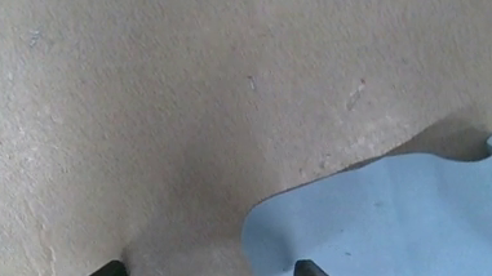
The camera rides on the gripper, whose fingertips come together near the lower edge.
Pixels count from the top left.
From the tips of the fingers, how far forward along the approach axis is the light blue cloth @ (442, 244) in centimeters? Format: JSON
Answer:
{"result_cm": 1.3}
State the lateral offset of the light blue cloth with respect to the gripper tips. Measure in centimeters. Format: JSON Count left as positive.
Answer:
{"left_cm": -7.4}
